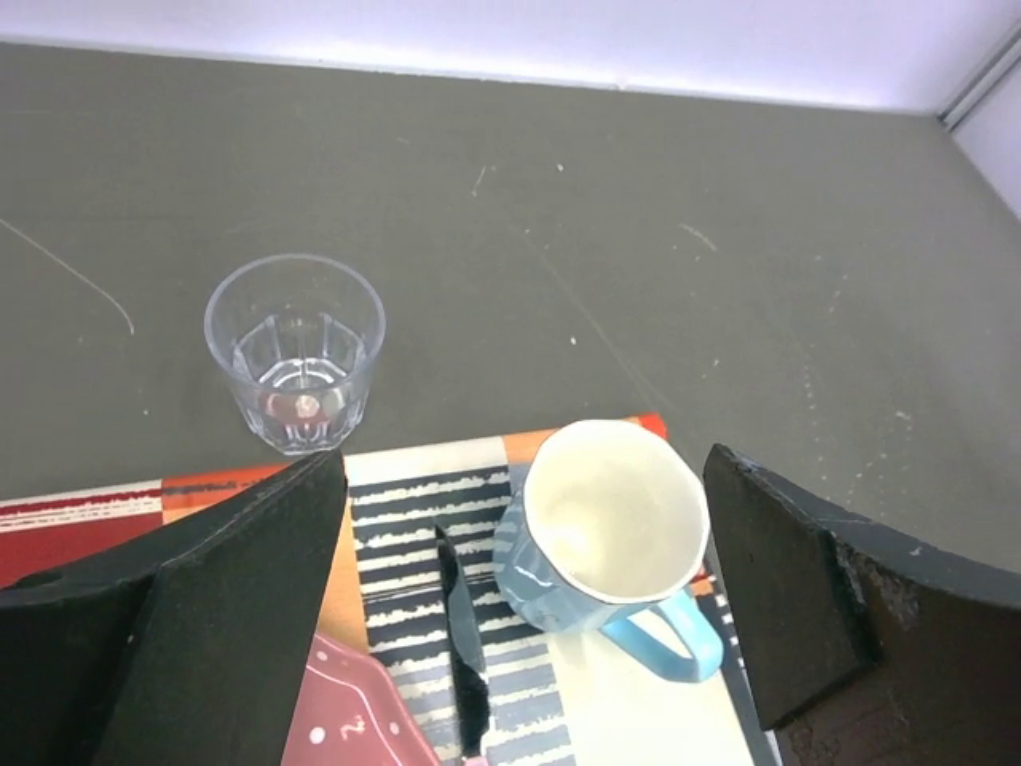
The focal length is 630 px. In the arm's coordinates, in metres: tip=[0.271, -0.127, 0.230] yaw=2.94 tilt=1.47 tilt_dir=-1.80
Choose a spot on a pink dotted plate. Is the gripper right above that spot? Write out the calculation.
Pink dotted plate: at (353, 718)
Going straight down, the gripper lands at: (425, 646)
Offset right in the image ≈ -0.032 m
Offset up in the image ≈ -0.035 m
Image right, in the arm's axes = (cos(yaw), sin(yaw)) = (cos(2.94), sin(2.94)) = (-0.980, 0.200)
Image up, in the arm's axes = (-sin(yaw), cos(yaw)) = (-0.200, -0.980)
Move = offset right · image right + offset up · image up = -0.032 · (-0.980, 0.200) + (-0.035) · (-0.200, -0.980) = (0.038, 0.028) m
Goal = tip + move = (0.271, -0.127) + (0.038, 0.028) = (0.309, -0.099) m
Length of the move = √(0.038² + 0.028²) = 0.047 m
Lined up (within 0.02 m)? 0.047 ≥ 0.02, so no
